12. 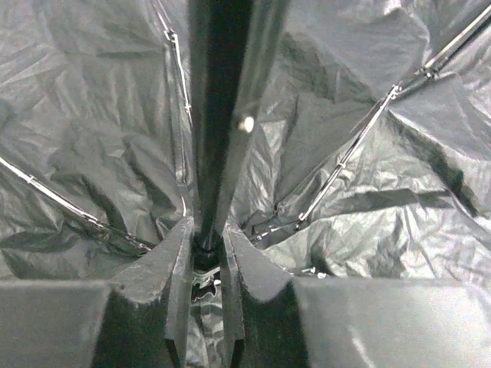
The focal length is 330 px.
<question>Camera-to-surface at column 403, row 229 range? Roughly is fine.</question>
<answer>261 mm</answer>
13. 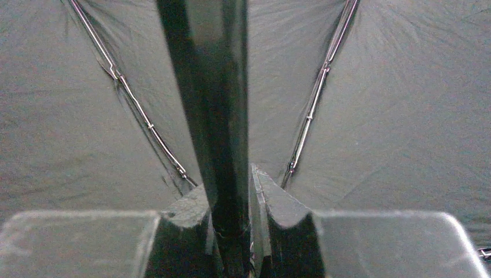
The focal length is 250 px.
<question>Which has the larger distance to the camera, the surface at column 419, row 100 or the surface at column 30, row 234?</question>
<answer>the surface at column 419, row 100</answer>
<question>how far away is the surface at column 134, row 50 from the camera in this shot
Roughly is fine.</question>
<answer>416 mm</answer>
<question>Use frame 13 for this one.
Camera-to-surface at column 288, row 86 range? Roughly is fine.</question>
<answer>391 mm</answer>
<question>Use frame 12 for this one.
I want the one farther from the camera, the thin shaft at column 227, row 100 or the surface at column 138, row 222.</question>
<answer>the surface at column 138, row 222</answer>
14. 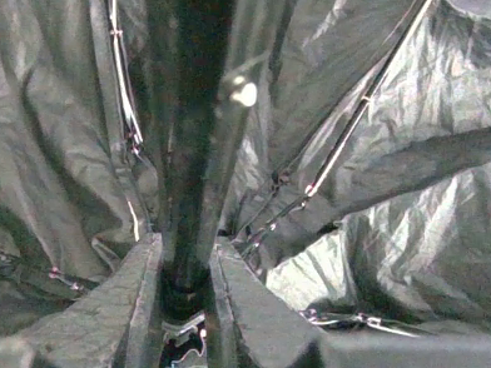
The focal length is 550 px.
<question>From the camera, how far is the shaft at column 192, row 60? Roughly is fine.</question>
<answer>59 mm</answer>
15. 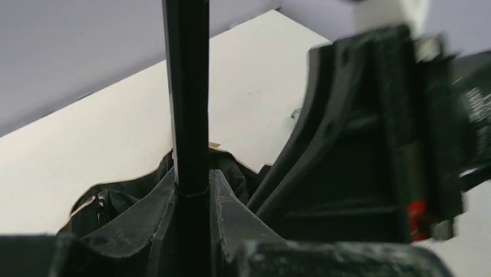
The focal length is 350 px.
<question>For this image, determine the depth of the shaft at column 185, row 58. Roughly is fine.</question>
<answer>75 mm</answer>
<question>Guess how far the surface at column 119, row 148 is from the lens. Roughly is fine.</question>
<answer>505 mm</answer>
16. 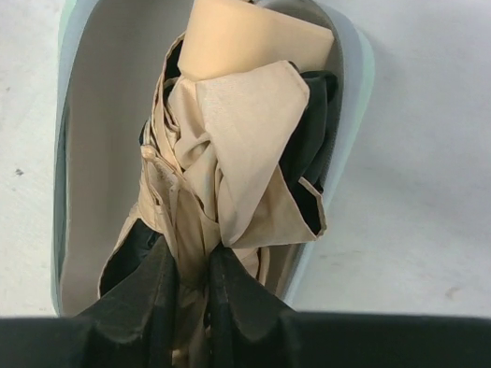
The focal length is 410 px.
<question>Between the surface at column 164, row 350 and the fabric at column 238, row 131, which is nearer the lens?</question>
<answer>the surface at column 164, row 350</answer>
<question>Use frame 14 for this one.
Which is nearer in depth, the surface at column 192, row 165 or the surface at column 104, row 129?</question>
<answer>the surface at column 192, row 165</answer>
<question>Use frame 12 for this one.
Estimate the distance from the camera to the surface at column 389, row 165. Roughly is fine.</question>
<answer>292 mm</answer>
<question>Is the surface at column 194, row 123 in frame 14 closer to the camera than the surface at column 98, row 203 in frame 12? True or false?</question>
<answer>true</answer>
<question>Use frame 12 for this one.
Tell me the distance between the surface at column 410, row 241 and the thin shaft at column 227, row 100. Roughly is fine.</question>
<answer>243 mm</answer>
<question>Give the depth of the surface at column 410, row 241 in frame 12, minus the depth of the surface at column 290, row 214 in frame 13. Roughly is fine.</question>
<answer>184 mm</answer>
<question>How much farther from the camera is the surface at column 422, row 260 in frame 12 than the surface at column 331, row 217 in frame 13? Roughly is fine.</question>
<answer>223 mm</answer>
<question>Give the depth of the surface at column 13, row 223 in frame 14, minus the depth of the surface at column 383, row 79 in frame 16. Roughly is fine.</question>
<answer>77 mm</answer>
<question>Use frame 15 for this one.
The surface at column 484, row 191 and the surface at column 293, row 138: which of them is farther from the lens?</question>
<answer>the surface at column 484, row 191</answer>
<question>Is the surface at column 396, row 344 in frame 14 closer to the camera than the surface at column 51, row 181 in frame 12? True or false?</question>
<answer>true</answer>
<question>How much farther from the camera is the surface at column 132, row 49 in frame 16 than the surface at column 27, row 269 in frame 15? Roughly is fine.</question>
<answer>139 mm</answer>
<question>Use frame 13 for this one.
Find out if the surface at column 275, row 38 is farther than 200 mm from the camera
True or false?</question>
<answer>true</answer>
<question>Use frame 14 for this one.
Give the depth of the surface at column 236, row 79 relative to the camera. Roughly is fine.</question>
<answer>63 mm</answer>
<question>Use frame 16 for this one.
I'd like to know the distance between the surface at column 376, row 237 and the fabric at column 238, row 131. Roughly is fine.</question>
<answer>130 mm</answer>
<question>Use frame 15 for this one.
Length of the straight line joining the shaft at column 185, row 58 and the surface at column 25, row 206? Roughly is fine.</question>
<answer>450 mm</answer>
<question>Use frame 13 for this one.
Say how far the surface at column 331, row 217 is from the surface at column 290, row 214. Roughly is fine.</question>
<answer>43 mm</answer>
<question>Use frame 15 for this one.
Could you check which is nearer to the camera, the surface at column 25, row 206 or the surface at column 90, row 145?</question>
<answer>the surface at column 25, row 206</answer>
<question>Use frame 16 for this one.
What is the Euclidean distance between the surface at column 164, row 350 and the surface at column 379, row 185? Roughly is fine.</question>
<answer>150 mm</answer>
